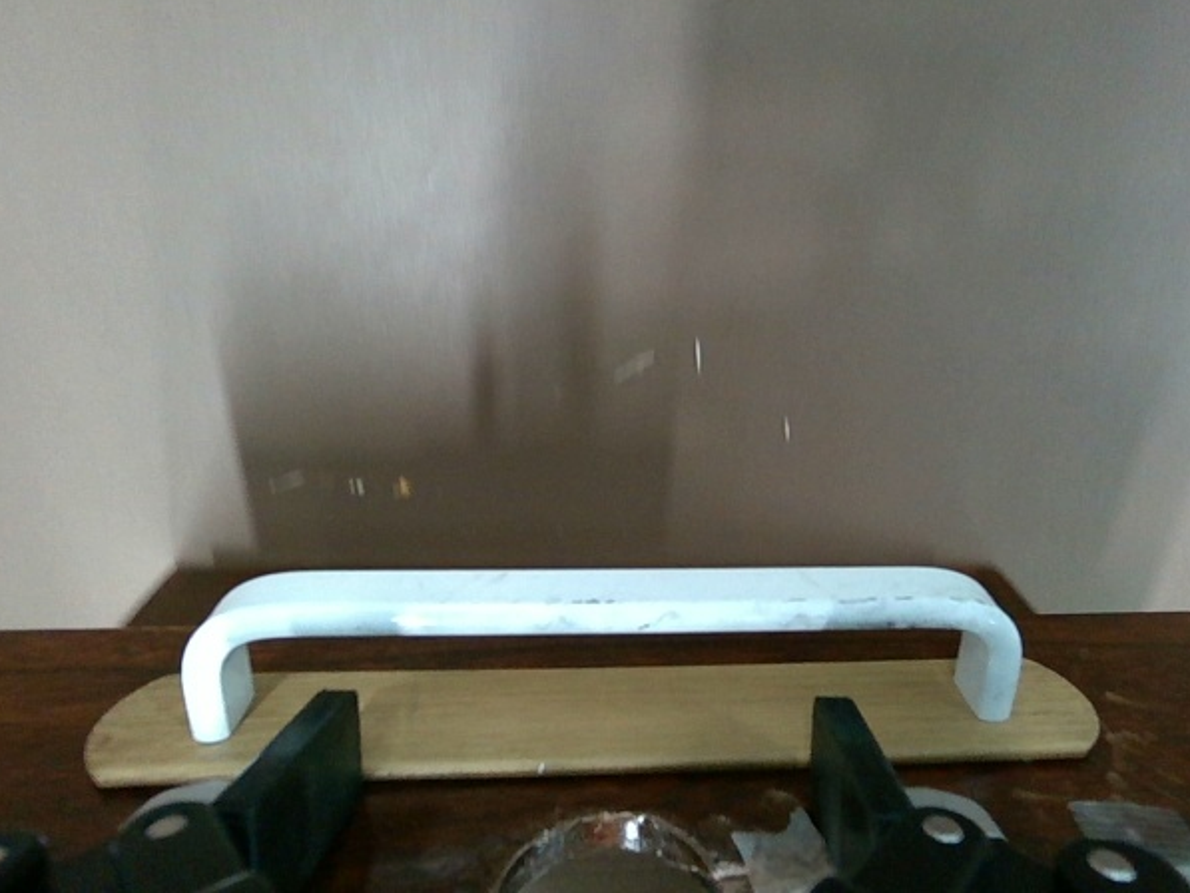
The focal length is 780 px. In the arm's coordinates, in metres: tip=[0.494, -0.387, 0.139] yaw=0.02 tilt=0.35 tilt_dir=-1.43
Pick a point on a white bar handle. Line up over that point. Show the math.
White bar handle: pixel (596, 604)
Going straight down, the gripper lands at: (588, 426)
Offset right in the image ~ 0.003 m
Offset up in the image ~ 0.022 m, ignoring height (the point only appears below the landing spot because of the viewpoint)
Image right, in the arm's axes = (cos(yaw), sin(yaw)) = (cos(0.02), sin(0.02)) = (1.000, 0.020)
Image up, in the arm's axes = (-sin(yaw), cos(yaw)) = (-0.020, 1.000)
Move = offset right * image right + offset up * image up = 0.003 * (1.000, 0.020) + 0.022 * (-0.020, 1.000) = (0.003, 0.022) m
Target = tip + move = (0.494, -0.387) + (0.003, 0.022) = (0.497, -0.365) m
Distance to move = sqrt(0.003**2 + 0.022**2) = 0.022 m
Already lined up (within 0.02 m)? 0.022 >= 0.02, so no
